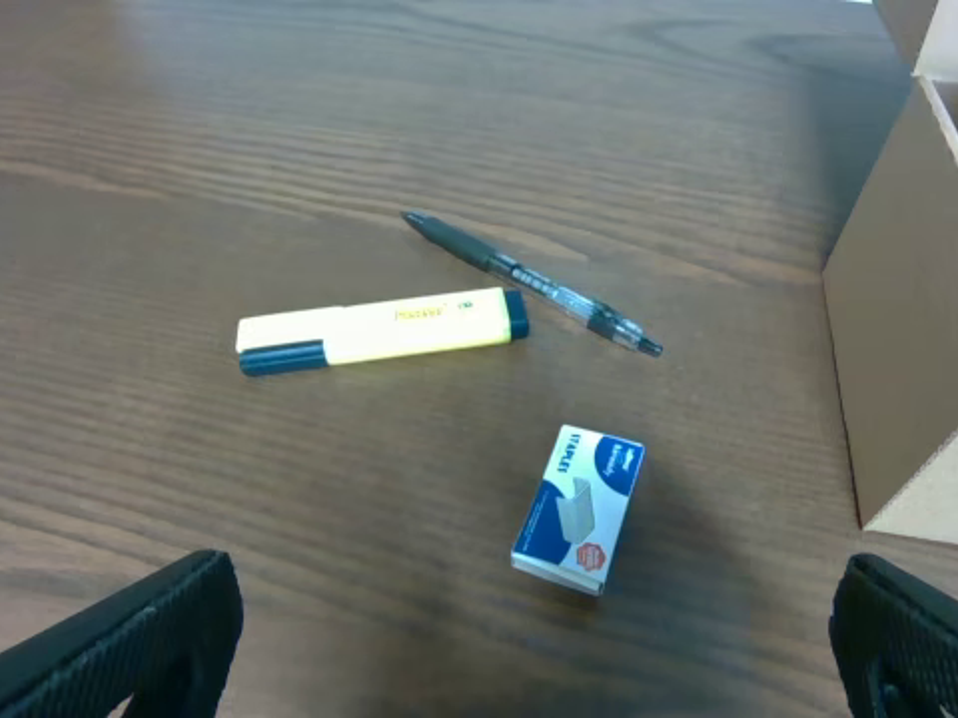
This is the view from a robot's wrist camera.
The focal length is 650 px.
### How far should I advance the hand so its fingertips are level with the pen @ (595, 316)?
Roughly 18.9 centimetres.

### distance left right from fingers to the dark blue cap @ (290, 358)?
9.5 centimetres left.

### What side-to-side motion aligns the claw with the pen?
2.8 centimetres right.

### What's the approach-axis offset to the dark blue cap @ (290, 358) from the fingertips?
Roughly 16.0 centimetres.

### Before grasping the highlighter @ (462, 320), does the gripper need to go left?
Yes.

### please estimate depth for the highlighter
Roughly 26.7 centimetres.

